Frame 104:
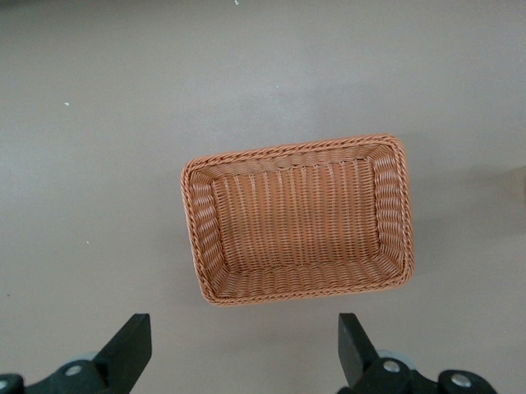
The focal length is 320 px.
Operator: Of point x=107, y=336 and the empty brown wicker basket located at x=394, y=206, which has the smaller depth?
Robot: the empty brown wicker basket located at x=394, y=206
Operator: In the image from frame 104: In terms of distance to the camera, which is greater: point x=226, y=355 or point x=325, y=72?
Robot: point x=226, y=355
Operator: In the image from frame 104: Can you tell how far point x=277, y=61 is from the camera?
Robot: 0.524 m
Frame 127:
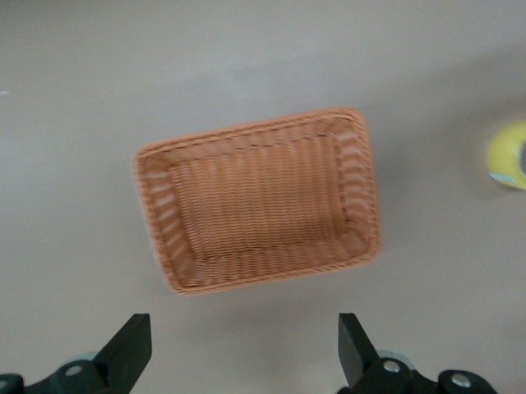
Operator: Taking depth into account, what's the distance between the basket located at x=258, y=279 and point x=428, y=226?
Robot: 0.314 m
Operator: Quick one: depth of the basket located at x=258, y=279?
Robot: 0.498 m
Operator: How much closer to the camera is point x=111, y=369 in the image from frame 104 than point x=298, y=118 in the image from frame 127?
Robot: 0.355 m
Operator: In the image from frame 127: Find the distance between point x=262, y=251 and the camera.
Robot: 0.555 m
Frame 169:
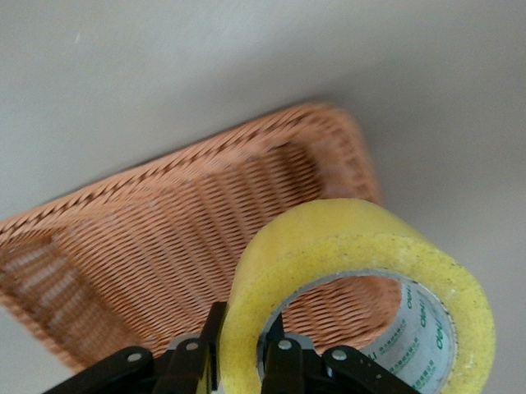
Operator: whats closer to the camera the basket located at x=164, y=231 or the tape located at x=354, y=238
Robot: the tape
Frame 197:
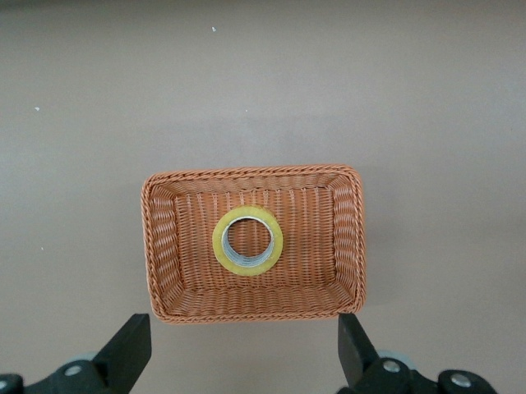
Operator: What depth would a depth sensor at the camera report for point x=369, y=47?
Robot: 0.542 m
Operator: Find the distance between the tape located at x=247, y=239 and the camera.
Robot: 0.565 m
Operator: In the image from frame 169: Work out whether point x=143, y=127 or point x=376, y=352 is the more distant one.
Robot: point x=143, y=127
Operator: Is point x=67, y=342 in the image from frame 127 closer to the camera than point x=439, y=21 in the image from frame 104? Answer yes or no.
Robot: no
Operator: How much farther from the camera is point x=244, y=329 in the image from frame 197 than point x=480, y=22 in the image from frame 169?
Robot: 0.328 m
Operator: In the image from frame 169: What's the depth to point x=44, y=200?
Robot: 0.321 m
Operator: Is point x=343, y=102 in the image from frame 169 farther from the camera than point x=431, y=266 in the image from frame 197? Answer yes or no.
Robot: no
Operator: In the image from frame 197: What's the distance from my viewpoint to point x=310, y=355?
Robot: 0.581 m
